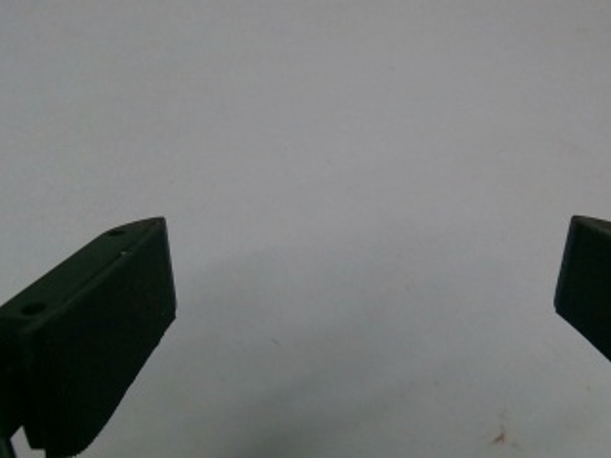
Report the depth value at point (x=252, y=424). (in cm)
13.6 cm
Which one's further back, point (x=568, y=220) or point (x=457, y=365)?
point (x=568, y=220)
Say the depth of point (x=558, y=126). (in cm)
21.4 cm
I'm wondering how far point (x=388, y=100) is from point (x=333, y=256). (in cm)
10.2 cm
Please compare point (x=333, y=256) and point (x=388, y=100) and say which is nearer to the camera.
point (x=333, y=256)
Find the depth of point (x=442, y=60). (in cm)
24.5 cm
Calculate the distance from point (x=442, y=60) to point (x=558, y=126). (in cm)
7.8 cm
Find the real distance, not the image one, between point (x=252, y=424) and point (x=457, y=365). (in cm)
7.5 cm
